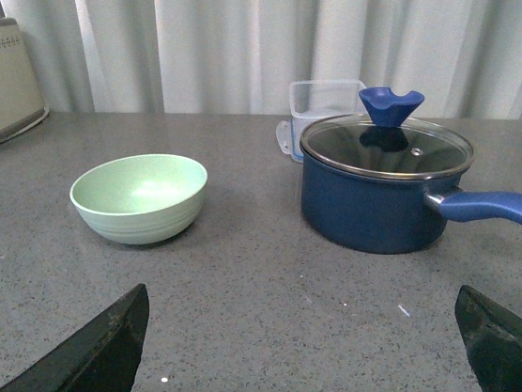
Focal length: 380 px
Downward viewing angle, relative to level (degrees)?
29 degrees
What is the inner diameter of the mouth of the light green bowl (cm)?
12.3 cm
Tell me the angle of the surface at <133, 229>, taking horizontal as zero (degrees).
75 degrees
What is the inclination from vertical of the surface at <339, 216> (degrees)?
4 degrees
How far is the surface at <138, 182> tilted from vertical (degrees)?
26 degrees
